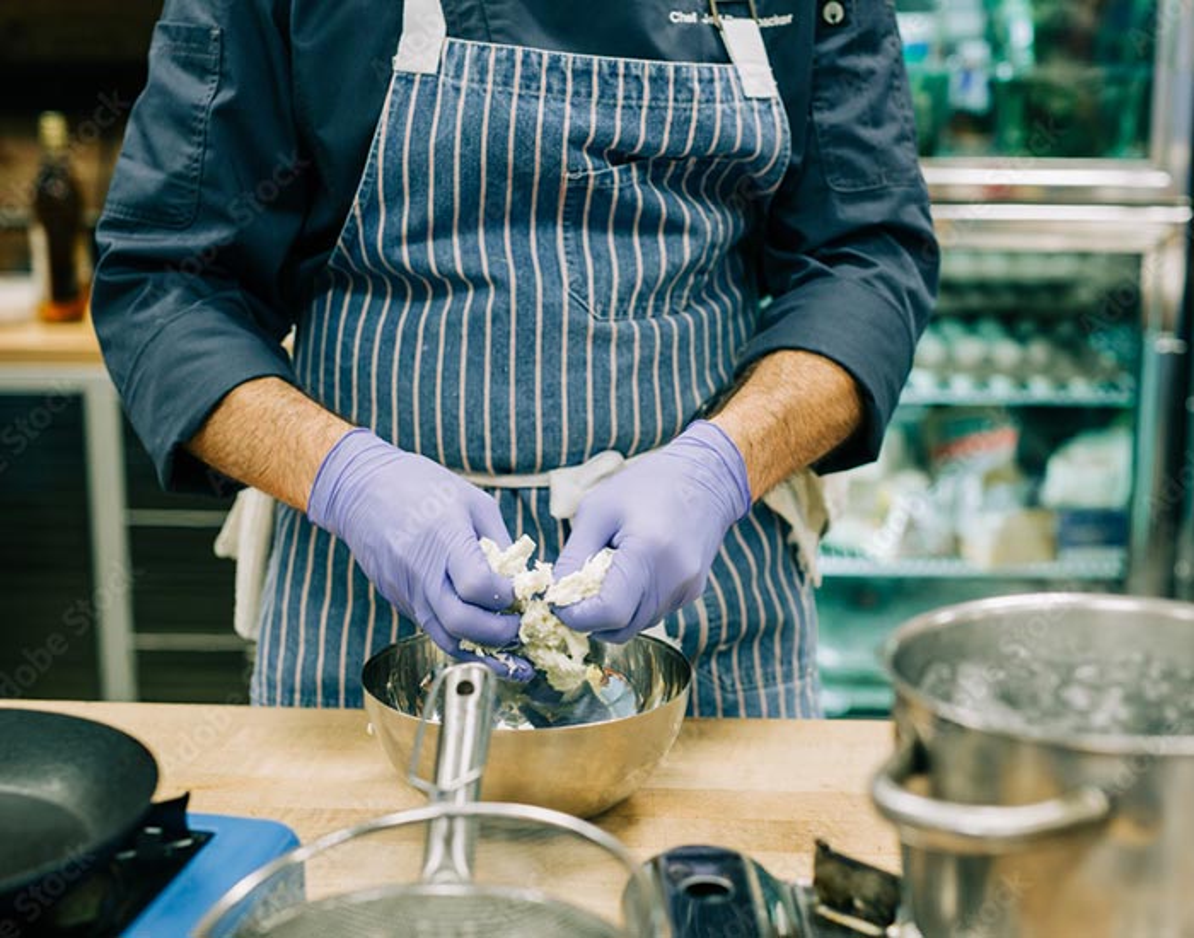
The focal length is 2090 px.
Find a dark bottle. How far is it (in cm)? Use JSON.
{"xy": [58, 227], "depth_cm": 289.6}
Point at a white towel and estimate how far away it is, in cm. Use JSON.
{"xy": [248, 556], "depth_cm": 171.8}
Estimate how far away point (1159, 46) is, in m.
2.61
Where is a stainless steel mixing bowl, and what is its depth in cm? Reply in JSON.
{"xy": [543, 751], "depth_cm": 131.4}
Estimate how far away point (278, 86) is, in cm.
159.1
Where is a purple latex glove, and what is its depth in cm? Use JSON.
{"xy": [418, 539], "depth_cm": 142.8}
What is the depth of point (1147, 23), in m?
2.64
